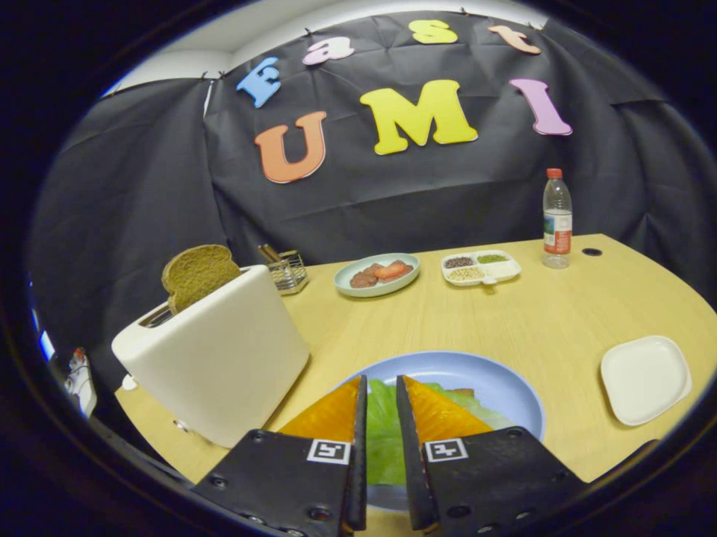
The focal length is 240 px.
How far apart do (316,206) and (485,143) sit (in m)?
0.663

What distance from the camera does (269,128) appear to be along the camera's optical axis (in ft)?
2.653

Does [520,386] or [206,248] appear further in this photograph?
[206,248]

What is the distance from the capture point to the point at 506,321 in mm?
288

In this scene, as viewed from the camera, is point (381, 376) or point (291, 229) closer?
point (381, 376)

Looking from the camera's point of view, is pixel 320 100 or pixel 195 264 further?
pixel 320 100

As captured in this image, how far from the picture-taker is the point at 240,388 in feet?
0.617

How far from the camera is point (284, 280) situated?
622 millimetres

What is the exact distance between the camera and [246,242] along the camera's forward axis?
1015mm

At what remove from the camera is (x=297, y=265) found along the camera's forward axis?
710mm

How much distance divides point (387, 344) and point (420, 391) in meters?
0.208

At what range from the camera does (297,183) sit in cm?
86.1

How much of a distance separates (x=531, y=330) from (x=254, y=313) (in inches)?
13.36

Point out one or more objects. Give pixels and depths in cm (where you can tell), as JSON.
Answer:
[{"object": "divided dish", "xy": [482, 268], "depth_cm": 45.7}, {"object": "bottle", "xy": [557, 220], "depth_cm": 34.4}, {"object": "small wire holder", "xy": [285, 270]}, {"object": "table", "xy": [523, 321], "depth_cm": 27.3}]

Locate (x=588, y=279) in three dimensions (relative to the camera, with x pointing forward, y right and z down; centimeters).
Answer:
(30.3, 44.4, 2.2)

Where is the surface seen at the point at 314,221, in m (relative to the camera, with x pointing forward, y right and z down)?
(0.892, -0.169, -0.206)

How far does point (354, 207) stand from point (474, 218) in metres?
0.419

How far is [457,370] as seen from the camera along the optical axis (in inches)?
8.42
